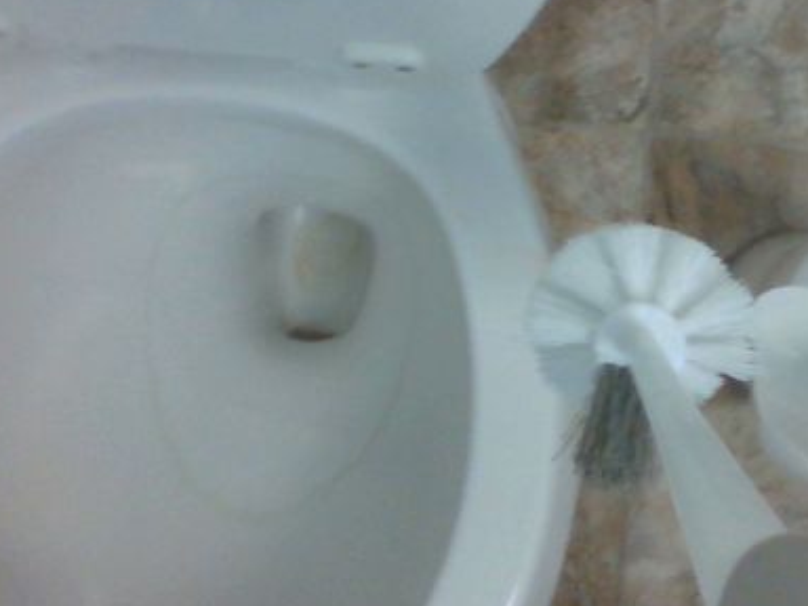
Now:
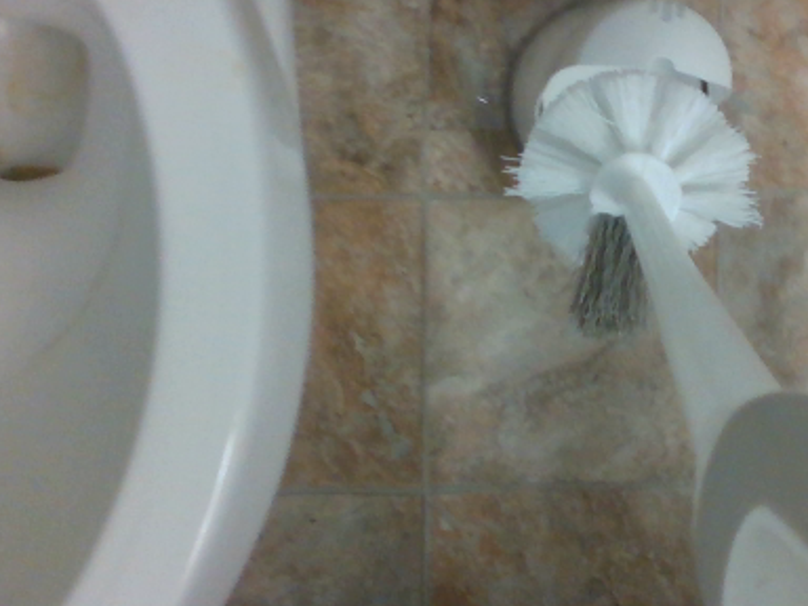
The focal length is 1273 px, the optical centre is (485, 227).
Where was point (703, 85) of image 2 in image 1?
out of view
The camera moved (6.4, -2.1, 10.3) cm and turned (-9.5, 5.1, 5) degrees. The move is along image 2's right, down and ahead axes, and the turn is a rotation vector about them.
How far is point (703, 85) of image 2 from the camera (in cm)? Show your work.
Same point in image 1: out of view, so can't triangulate
Depth ≈ 68.2 cm
